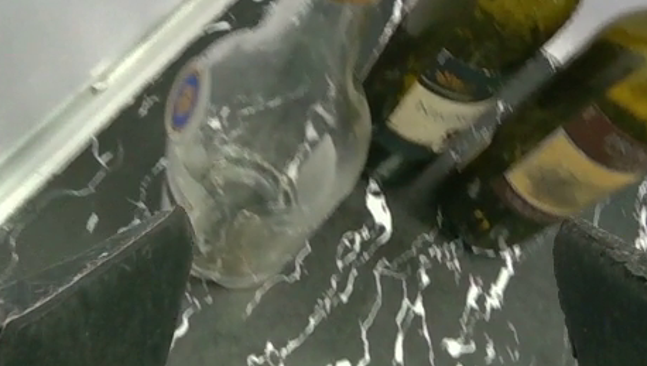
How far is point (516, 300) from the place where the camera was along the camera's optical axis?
42.3cm

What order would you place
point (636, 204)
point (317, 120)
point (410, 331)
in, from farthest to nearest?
point (636, 204), point (410, 331), point (317, 120)

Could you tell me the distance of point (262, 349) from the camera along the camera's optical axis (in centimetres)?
36.5

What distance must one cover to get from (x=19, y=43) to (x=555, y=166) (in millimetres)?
291

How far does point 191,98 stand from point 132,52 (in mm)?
193

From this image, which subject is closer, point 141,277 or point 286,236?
point 141,277

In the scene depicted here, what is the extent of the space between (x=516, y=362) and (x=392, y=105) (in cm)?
19.4

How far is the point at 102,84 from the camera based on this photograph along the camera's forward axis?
0.410 meters

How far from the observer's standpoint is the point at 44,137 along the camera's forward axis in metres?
0.384

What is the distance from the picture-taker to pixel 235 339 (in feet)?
1.193

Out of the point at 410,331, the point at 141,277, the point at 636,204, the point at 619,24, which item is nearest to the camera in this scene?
the point at 141,277

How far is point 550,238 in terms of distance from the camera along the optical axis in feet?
1.484

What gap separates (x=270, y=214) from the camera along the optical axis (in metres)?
0.285

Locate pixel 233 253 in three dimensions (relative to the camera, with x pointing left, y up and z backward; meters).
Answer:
(0.046, -0.036, -0.327)

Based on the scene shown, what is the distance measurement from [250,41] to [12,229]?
206 millimetres

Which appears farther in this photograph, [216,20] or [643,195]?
[643,195]

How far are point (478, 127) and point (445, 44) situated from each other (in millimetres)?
186

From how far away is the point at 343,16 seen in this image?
0.195 meters

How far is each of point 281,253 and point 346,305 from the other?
0.074 meters

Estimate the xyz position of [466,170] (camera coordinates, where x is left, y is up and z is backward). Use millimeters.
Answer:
(-95, 8, -395)

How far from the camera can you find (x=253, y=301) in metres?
0.375

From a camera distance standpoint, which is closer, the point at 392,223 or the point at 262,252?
the point at 262,252

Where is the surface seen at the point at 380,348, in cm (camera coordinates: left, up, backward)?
(-3.6, -10.2, -38.4)
